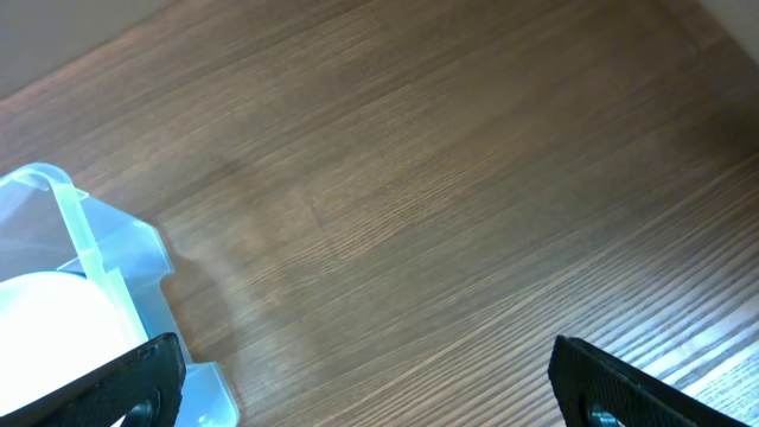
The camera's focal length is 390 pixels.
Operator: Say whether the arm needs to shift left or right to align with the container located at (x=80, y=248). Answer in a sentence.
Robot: With respect to the fingers, the container located at (x=80, y=248) is located on the left.
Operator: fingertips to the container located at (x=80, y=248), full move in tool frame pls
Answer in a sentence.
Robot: In the end effector's own frame, reaching the container located at (x=80, y=248) takes a move of 8.4 inches to the left, 2.6 inches down and 6.5 inches forward.
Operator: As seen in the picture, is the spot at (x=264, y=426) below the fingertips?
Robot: Yes.
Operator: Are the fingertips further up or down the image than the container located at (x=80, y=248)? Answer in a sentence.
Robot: In the image, the fingertips appear further down.
